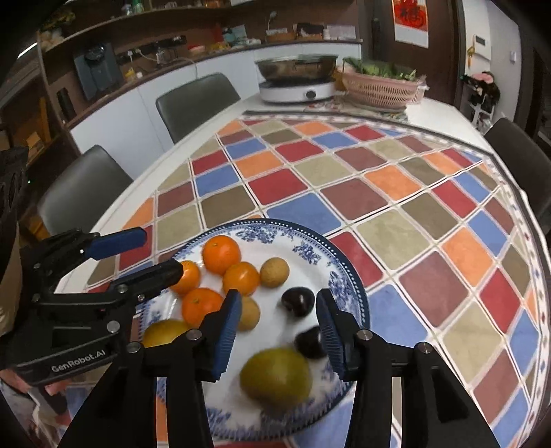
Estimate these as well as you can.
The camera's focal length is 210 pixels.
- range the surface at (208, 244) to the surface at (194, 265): 1.0 inches
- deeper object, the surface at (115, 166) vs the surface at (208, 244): the surface at (115, 166)
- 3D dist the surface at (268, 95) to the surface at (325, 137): 12.1 inches
